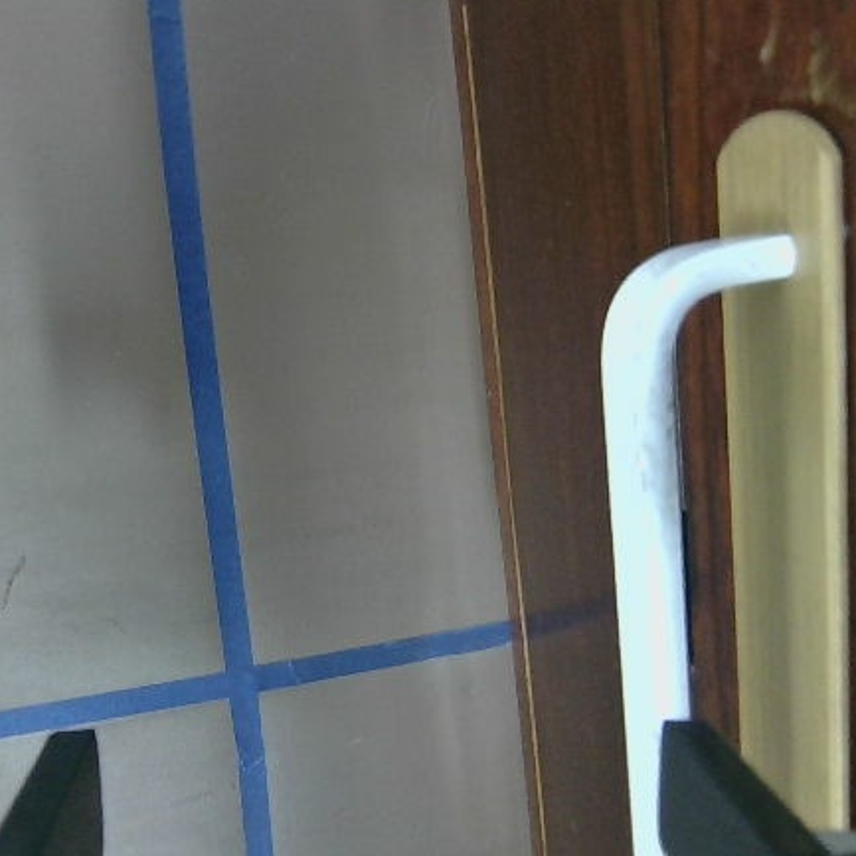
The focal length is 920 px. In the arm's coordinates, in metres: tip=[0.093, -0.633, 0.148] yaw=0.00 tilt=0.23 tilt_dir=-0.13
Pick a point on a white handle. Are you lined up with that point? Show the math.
White handle: at (649, 532)
Where the gripper would land: (239, 523)
Gap right in the picture ≈ 0.053 m
Gap up in the picture ≈ 0.034 m
Picture right, in the arm's axes = (cos(yaw), sin(yaw)) = (cos(0.00), sin(0.00)) = (1.000, 0.000)
Picture up, in the arm's axes = (-sin(yaw), cos(yaw)) = (0.000, 1.000)
Move = gap right * picture right + gap up * picture up = 0.053 * (1.000, 0.000) + 0.034 * (0.000, 1.000) = (0.053, 0.034) m
New position = tip + move = (0.093, -0.633) + (0.053, 0.034) = (0.146, -0.599) m
Length of the move = sqrt(0.053^2 + 0.034^2) = 0.063 m
Lined up (within 0.02 m)? 0.063 >= 0.02, so no
